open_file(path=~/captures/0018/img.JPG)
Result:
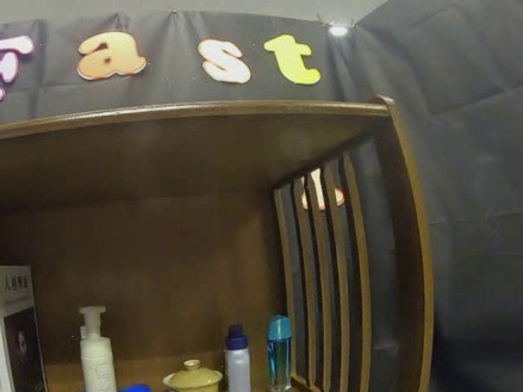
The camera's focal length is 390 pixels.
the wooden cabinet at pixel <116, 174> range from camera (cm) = 41.8
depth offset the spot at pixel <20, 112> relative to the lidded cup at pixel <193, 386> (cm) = 49.3
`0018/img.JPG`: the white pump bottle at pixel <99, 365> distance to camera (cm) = 42.5
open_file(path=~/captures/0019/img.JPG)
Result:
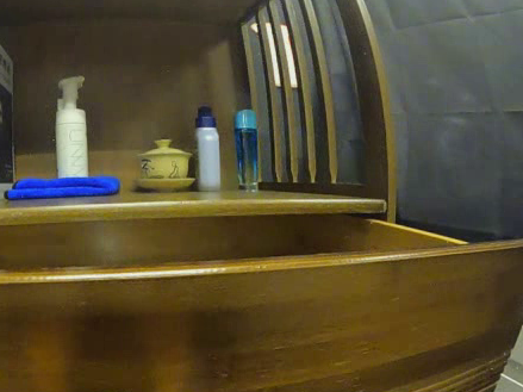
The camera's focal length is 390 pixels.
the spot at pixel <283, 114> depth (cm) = 58.6
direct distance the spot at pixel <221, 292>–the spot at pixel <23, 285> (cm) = 7.1
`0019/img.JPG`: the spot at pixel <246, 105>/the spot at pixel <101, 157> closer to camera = spot at pixel <101, 157>
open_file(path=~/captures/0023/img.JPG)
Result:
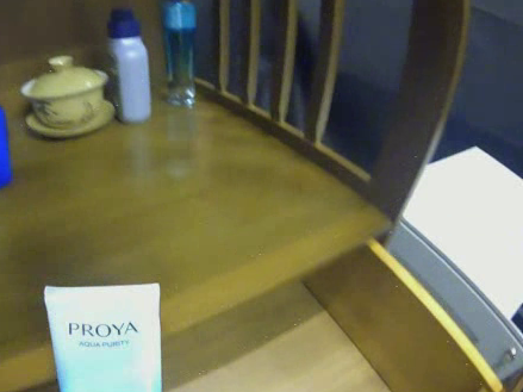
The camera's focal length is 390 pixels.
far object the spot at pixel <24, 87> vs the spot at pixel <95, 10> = spot at pixel <95, 10>
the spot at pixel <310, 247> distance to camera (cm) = 26.8
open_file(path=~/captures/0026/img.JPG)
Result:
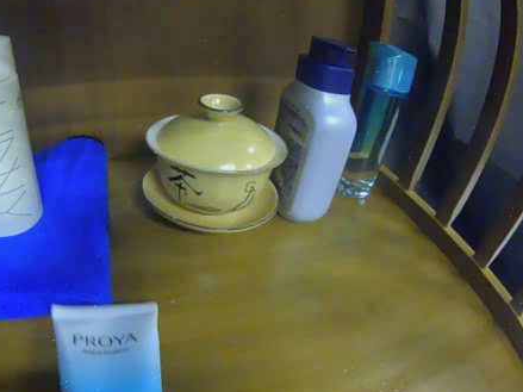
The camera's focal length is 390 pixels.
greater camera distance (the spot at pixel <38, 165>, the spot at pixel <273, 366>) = spot at pixel <38, 165>
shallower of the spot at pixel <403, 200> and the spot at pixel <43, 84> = spot at pixel <43, 84>
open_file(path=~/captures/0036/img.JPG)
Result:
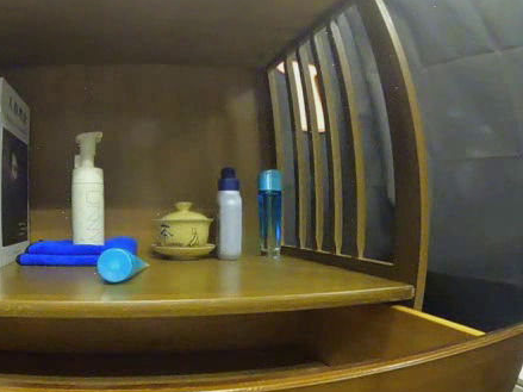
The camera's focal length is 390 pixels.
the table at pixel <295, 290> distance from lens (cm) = 31.3
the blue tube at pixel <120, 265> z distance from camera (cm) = 30.9
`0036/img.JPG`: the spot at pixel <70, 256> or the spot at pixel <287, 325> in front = spot at pixel <70, 256>
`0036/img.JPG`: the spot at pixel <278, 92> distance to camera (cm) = 67.0
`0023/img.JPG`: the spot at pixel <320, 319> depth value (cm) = 34.7
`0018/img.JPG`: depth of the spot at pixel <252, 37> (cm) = 135.5
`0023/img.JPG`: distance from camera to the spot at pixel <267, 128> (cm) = 40.2
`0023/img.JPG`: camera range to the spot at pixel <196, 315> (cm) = 20.3
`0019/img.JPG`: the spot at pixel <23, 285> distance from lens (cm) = 10.9
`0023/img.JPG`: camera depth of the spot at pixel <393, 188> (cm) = 30.5
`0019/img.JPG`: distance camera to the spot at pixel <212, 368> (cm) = 13.8
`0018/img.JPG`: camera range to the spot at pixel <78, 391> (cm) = 48.9
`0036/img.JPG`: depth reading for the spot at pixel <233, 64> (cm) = 65.8
